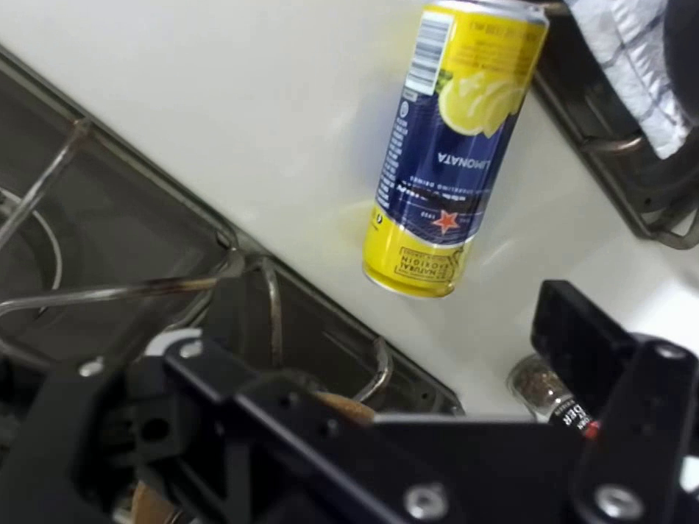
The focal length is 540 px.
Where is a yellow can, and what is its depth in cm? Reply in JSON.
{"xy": [483, 32], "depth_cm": 23.5}
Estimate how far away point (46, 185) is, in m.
0.27
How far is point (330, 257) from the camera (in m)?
0.33
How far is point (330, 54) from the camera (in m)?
0.28
